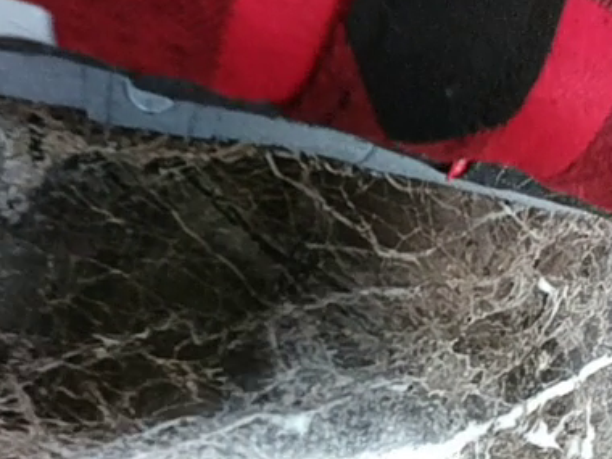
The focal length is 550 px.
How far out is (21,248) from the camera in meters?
0.120

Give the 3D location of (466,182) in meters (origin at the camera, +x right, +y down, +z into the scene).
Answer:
(0.048, -0.014, 0.162)

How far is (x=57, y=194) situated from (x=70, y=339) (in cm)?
3.5

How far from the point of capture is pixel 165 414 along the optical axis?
133mm

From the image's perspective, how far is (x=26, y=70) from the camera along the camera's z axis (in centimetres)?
11.9

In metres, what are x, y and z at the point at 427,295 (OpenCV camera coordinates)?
(0.035, 0.019, 0.158)

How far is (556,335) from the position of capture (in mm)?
178

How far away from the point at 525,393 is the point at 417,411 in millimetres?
44

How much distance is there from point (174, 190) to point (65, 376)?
0.054m

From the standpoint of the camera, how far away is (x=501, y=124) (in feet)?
0.203

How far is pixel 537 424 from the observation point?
0.579 ft

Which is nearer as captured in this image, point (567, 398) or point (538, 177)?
point (538, 177)

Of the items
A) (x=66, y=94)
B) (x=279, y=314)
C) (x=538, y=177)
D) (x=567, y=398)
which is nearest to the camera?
(x=538, y=177)

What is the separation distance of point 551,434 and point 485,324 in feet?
0.189

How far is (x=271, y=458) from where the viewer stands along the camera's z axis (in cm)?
14.4

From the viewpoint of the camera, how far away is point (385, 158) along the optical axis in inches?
5.97

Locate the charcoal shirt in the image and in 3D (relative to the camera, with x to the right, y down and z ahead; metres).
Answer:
[24,87], at (-0.068, -0.034, 0.119)
